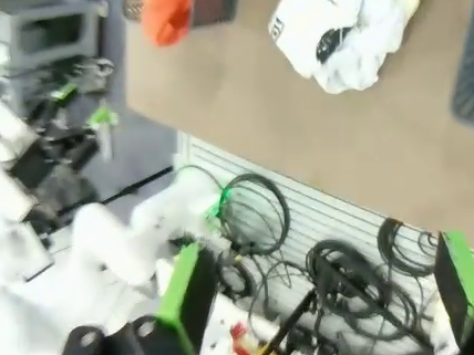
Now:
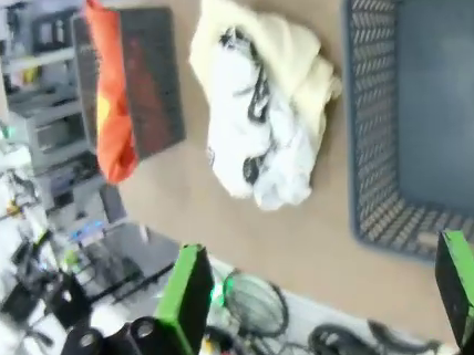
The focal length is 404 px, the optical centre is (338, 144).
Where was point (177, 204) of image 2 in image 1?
[202, 90]
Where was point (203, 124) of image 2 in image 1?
[262, 3]
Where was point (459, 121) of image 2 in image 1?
out of view
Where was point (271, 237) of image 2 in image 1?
[315, 127]
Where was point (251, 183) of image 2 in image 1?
[322, 60]
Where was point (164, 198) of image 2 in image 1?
[186, 85]
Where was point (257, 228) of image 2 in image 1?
[300, 117]
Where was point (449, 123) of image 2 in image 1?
out of view
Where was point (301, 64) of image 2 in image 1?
out of view
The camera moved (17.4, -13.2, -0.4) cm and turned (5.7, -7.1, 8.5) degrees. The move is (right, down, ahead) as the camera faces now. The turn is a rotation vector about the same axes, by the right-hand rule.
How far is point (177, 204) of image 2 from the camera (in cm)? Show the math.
Same point in image 1: (202, 90)
Lens distortion: too large to triangulate
Estimated depth ~ 87.0 cm
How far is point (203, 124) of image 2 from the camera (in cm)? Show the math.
Same point in image 1: (262, 3)
Lens distortion: too large to triangulate
Estimated depth ~ 73.7 cm
